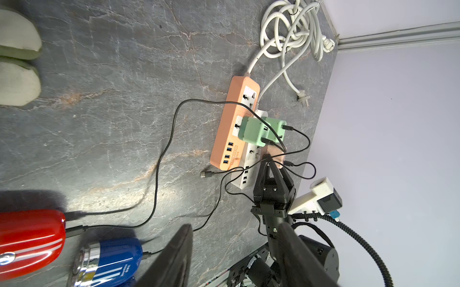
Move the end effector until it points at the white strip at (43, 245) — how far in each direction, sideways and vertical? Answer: Left: 173 mm, down: 59 mm
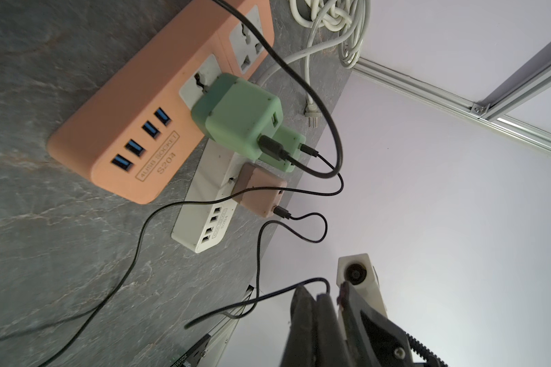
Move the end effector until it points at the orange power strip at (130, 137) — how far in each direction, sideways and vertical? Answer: Left: 94 mm, up: 50 mm
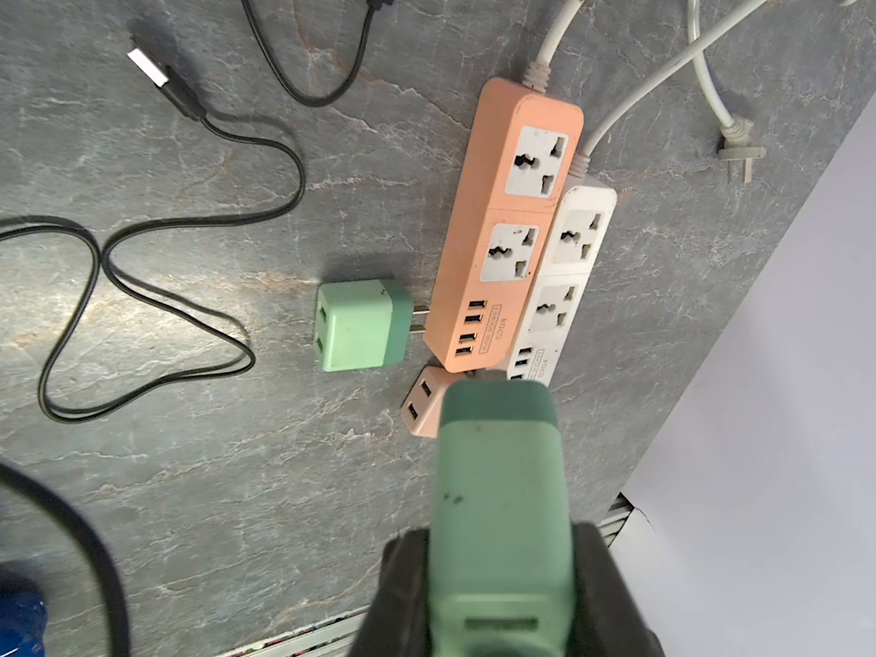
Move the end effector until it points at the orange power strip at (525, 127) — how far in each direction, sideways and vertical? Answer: Right: 19 mm, up: 48 mm
